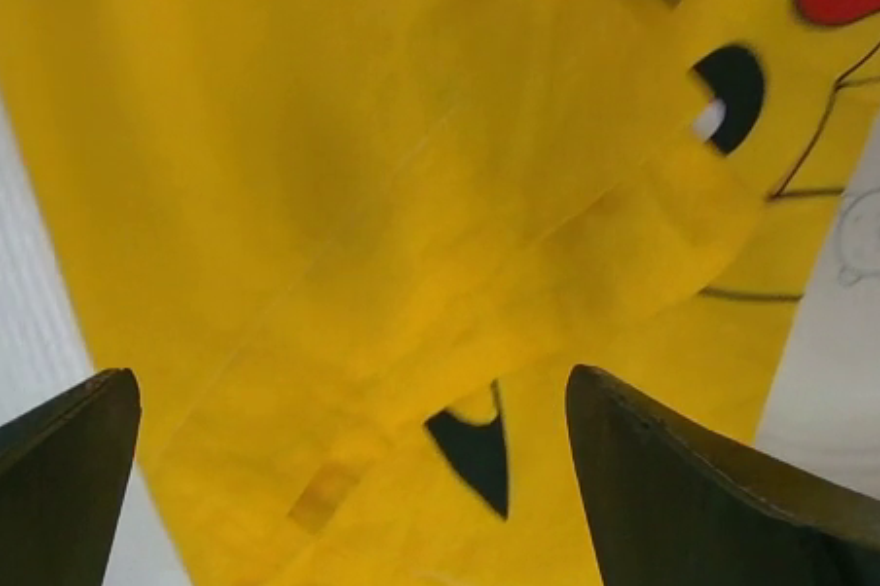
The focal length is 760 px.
Please find the distance between the yellow cloth at (363, 154) and the gripper's fingertips. [inches] Leave out the unit.
3.6
